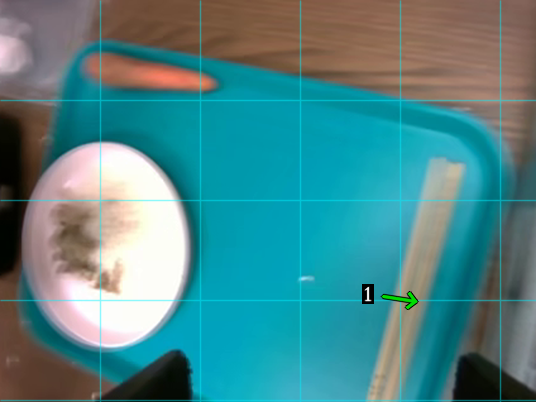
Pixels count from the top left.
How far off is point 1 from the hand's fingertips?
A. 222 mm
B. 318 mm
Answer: A.
